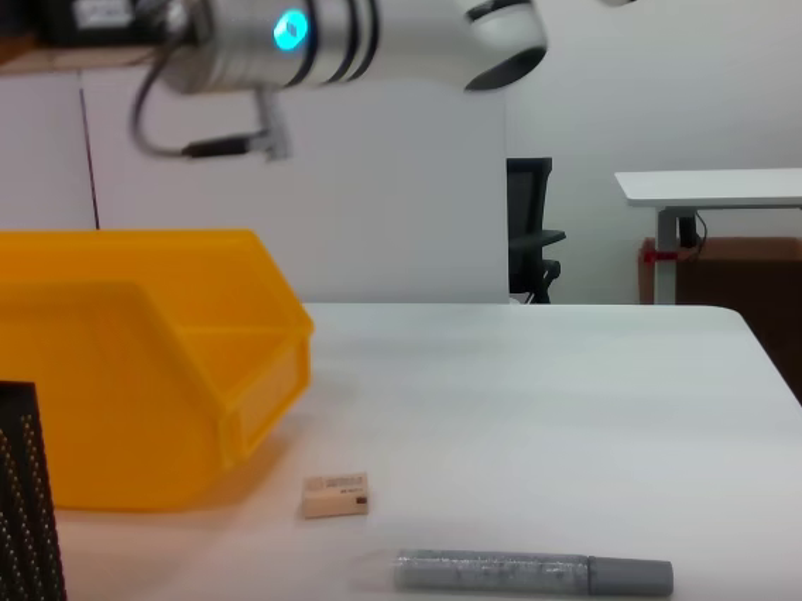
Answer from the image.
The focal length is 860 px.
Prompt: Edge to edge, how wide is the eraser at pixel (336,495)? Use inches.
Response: Roughly 0.8 inches.

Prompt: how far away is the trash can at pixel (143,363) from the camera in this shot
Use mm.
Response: Roughly 396 millimeters.

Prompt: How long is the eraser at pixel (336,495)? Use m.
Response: Roughly 0.031 meters.

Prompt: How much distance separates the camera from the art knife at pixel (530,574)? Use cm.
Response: Roughly 34.3 centimeters.

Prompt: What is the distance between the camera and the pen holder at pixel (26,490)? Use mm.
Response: Roughly 281 millimeters.

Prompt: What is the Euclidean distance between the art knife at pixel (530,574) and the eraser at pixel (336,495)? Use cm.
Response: Roughly 11.1 centimeters.

